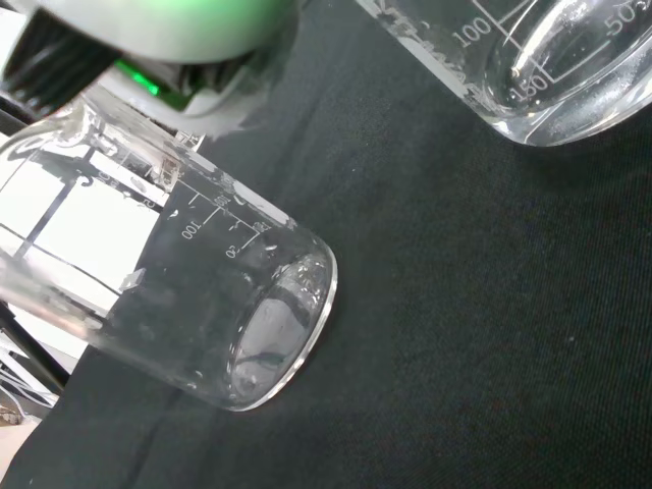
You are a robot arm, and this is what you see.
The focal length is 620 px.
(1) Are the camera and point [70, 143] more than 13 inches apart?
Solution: no
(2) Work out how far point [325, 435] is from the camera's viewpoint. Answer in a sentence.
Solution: I'd estimate 6.0 inches.
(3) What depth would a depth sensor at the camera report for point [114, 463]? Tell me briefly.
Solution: Around 10.3 inches.
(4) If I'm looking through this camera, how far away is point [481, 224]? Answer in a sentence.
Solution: That's 5.9 inches.
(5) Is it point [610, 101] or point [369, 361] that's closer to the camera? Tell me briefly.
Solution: Looks like point [610, 101].
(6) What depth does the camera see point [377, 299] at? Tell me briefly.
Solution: Around 6.7 inches.
